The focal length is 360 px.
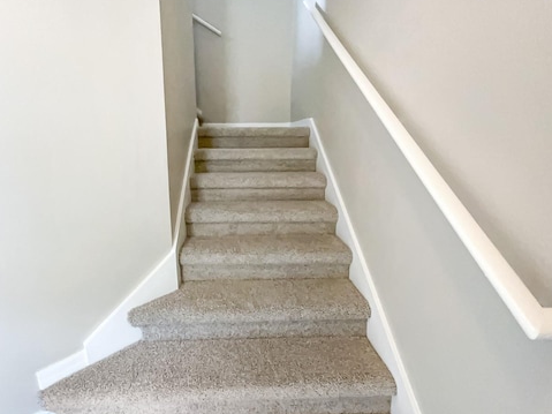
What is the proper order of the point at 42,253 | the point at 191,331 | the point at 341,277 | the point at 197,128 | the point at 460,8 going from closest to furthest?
the point at 460,8, the point at 42,253, the point at 191,331, the point at 341,277, the point at 197,128

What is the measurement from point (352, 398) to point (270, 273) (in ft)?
2.04

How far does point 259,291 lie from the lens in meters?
1.61

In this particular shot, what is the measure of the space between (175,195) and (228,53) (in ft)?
6.40

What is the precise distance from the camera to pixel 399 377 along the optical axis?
1.27 metres

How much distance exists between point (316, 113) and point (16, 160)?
1777 millimetres

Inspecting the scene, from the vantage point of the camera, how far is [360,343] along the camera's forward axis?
150 cm

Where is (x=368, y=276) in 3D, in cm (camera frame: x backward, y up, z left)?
(-154, -29, -38)

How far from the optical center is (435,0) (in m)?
1.05

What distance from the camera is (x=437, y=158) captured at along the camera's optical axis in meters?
1.04

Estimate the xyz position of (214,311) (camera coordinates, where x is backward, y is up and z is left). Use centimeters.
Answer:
(-145, -42, 25)

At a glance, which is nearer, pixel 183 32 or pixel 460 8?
pixel 460 8

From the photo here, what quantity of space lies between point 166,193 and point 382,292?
92 cm

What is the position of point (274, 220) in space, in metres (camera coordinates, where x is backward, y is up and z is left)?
(-1.92, -0.07, 0.01)

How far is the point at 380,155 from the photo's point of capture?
1404mm

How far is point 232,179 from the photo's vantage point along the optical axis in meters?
2.13

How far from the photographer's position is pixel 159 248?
1490 mm

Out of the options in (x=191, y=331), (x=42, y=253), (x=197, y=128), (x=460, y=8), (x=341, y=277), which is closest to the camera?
(x=460, y=8)

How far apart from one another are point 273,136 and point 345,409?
1744mm

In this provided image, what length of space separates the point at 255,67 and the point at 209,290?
2248 mm

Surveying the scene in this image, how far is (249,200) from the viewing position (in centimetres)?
214

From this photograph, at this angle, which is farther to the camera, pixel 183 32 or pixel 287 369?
pixel 183 32

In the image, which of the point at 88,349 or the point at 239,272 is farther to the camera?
the point at 239,272
